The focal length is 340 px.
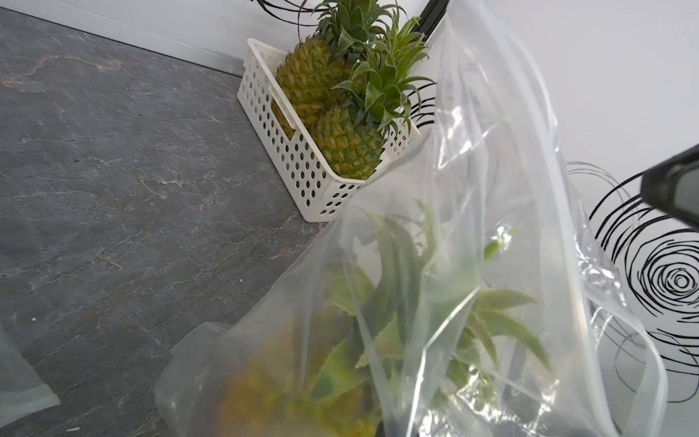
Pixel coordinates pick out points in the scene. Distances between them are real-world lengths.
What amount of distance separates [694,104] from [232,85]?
0.71 meters

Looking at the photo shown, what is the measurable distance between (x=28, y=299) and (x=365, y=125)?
0.31 m

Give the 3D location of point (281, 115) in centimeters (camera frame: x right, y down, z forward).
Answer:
(-8.3, -12.2, 46.1)

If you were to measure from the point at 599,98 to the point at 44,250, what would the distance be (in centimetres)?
74.6

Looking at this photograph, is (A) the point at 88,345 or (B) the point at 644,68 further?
(B) the point at 644,68

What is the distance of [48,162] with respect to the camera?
1.039 feet

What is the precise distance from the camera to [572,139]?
587mm

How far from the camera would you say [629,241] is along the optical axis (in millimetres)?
530

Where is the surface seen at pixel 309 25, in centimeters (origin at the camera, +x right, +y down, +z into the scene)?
(-6.3, -31.7, 63.6)

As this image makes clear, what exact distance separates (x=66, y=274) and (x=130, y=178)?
110 mm

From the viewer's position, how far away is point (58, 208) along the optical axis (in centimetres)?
29.4

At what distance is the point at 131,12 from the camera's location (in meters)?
0.50

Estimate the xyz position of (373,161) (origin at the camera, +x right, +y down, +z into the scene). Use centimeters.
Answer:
(3.3, -6.5, 42.9)

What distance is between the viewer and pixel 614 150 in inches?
21.36

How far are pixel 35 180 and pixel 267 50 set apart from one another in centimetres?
31.7

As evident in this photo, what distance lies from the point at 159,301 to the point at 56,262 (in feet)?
0.22

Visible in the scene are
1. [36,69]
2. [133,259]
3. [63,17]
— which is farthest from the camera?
[63,17]

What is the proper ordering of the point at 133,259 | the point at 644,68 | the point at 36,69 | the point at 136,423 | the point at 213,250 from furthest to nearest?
the point at 644,68, the point at 36,69, the point at 213,250, the point at 133,259, the point at 136,423

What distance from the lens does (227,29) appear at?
0.57 meters

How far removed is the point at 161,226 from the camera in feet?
1.09

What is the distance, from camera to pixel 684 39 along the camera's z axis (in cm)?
47.7

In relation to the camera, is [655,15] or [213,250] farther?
[655,15]
